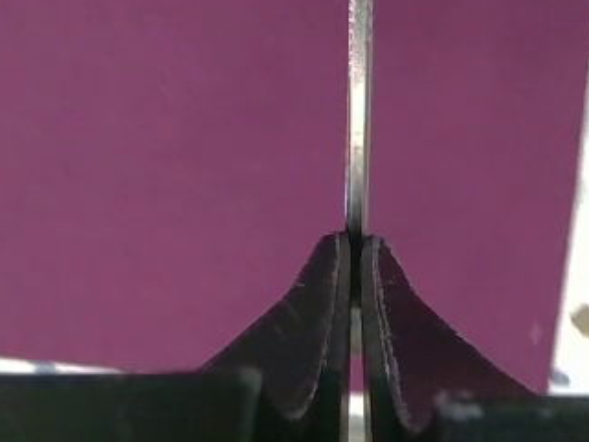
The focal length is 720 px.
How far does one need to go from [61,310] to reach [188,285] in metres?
0.064

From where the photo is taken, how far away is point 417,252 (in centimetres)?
25.6

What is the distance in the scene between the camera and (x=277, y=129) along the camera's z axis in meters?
0.240

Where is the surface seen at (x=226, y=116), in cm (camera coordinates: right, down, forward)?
(-2.2, -3.5, 24.2)

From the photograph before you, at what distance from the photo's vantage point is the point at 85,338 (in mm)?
324

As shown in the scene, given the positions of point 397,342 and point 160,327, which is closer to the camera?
point 397,342

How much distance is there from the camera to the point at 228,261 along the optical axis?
279mm

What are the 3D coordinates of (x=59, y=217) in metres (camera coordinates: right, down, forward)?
(-0.089, -0.002, 0.287)

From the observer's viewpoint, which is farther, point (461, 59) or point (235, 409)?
point (461, 59)

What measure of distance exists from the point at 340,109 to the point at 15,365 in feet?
0.688

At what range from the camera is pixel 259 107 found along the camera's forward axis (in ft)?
0.779

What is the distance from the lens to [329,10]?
212 millimetres

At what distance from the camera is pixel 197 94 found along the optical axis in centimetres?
24.0

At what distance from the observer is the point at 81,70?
0.246 m

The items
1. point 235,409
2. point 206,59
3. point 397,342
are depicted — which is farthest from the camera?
point 206,59

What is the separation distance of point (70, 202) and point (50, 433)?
0.848 ft

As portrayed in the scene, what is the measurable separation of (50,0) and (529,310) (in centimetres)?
19.5

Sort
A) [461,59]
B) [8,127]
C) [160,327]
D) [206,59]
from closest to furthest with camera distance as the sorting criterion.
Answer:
[461,59] → [206,59] → [8,127] → [160,327]

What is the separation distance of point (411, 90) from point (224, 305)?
0.121 metres

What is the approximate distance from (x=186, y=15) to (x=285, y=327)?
0.154 metres

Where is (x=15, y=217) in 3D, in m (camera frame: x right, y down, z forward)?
(-0.108, -0.002, 0.292)

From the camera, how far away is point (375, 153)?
237 mm
